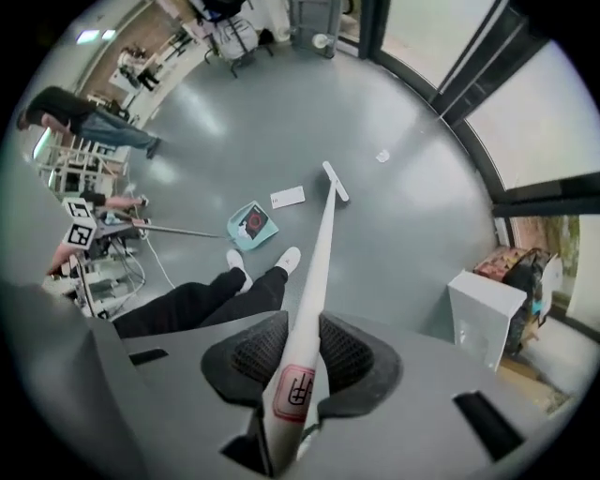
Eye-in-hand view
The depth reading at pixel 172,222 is 39.8 inches.
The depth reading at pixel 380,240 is 30.6 inches.
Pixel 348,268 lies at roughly 32.3 inches from the camera.
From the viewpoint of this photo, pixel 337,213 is 31.5 inches away.
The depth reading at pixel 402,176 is 28.3 inches.
